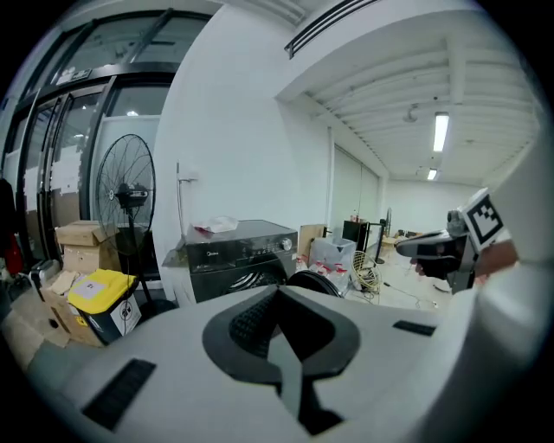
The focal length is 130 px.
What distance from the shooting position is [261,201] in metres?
1.47

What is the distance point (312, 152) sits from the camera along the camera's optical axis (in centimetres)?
181.8

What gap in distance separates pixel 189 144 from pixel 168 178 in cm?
36.7

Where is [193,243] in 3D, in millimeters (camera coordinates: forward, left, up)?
(480, 340, -90)

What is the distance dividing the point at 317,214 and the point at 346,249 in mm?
719

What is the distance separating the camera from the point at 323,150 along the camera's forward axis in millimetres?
1968

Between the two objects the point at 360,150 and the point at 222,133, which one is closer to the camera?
the point at 222,133

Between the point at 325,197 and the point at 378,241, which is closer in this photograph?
the point at 325,197

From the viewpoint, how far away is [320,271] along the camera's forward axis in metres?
1.17

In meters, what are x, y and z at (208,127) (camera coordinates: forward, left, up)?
(1.018, 0.661, 0.911)

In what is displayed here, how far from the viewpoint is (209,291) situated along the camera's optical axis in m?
0.53

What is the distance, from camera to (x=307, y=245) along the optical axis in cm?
200.1

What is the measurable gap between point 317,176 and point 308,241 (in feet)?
3.44

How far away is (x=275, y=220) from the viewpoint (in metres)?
1.62

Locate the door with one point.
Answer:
(314, 281)

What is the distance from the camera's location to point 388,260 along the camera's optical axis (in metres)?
2.96

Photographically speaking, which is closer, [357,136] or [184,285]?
[184,285]

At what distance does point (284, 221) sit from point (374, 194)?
4.35 m

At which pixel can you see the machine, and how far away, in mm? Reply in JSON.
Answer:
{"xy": [234, 254], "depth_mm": 569}
